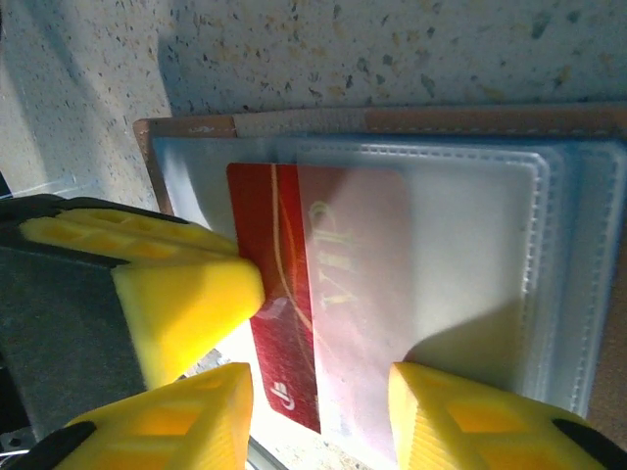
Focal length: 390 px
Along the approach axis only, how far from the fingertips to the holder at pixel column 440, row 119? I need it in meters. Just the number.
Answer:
0.006
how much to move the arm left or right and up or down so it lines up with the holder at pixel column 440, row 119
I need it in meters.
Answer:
0.022 right, then 0.061 up
